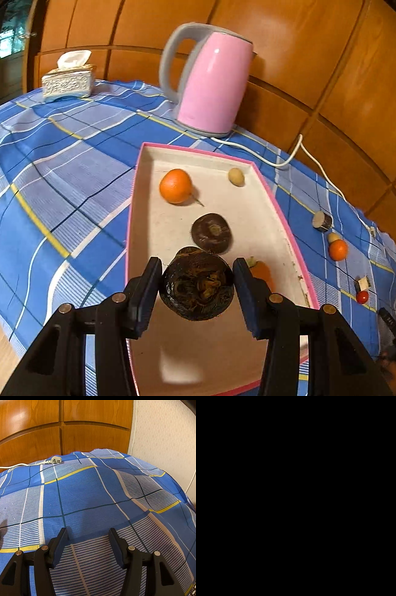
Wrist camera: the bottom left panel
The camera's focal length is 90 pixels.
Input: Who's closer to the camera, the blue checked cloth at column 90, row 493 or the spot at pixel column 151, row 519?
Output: spot at pixel column 151, row 519
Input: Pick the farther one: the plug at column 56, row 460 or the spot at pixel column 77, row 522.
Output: plug at column 56, row 460
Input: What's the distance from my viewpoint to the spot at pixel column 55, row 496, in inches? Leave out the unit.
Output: 6.6
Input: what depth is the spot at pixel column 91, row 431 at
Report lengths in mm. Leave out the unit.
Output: 364
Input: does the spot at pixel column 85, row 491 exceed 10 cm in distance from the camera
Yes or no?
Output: Yes
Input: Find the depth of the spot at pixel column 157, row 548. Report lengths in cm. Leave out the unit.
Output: 9.9
